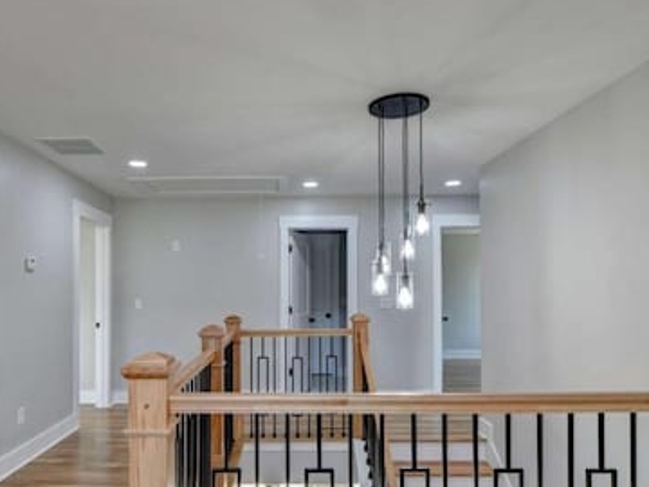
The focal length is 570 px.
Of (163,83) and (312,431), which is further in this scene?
(312,431)

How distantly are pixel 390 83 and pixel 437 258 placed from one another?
3.50m

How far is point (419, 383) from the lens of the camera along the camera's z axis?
6.08 m

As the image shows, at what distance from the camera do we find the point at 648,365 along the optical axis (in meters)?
2.90

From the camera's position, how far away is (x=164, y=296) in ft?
19.4

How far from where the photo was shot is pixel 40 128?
3494mm

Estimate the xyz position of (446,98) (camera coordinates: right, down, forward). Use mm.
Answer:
(632, -770, 3245)

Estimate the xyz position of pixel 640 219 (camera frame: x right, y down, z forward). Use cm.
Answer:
(151, -10, 301)

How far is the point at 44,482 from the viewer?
3401 mm

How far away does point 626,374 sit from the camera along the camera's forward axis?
3082mm

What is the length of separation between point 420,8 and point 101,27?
1.24 meters

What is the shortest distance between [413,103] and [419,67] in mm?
396

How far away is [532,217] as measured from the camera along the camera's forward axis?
4192mm

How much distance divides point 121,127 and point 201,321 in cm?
287

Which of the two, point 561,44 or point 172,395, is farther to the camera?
point 561,44

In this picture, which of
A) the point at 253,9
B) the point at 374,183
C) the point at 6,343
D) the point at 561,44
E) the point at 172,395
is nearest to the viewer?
the point at 172,395

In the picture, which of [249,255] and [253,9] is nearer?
[253,9]

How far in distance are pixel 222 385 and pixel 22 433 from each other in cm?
170

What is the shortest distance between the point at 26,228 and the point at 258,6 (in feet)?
8.78

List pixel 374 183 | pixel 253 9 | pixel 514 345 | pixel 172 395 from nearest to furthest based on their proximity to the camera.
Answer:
pixel 172 395, pixel 253 9, pixel 514 345, pixel 374 183

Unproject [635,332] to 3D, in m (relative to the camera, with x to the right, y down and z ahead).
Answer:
(1.52, 0.46, 3.01)

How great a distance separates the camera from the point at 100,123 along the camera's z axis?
135 inches

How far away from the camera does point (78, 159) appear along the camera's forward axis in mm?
4286
